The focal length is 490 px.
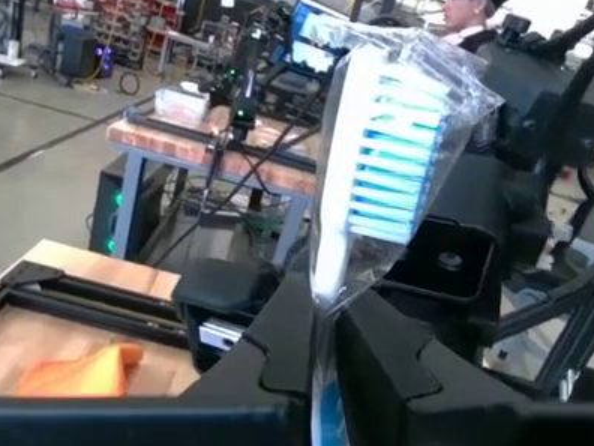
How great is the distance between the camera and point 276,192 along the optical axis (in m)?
1.654

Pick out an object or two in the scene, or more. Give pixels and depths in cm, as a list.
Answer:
- wrapped blue toothbrush [386, 144]: 8.5 cm

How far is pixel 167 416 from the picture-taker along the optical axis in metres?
0.034

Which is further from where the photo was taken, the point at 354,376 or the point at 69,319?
the point at 69,319

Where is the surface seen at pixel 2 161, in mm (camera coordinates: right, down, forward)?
(-1946, -406, 3100)

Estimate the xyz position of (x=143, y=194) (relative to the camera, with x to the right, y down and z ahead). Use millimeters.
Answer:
(-587, -109, 1828)

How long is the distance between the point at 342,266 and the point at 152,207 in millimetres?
2170

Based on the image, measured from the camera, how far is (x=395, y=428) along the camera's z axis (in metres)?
0.062

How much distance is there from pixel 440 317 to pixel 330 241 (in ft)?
0.379

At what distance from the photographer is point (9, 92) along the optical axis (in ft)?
15.353

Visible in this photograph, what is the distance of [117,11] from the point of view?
500.3 cm

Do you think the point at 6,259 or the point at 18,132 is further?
the point at 18,132

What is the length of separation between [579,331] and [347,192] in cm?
65.9

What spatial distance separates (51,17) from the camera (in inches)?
197.19

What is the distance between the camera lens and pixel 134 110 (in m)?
1.784

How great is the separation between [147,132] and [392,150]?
5.333 ft

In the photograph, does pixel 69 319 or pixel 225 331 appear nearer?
pixel 225 331

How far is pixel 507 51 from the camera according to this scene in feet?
0.803
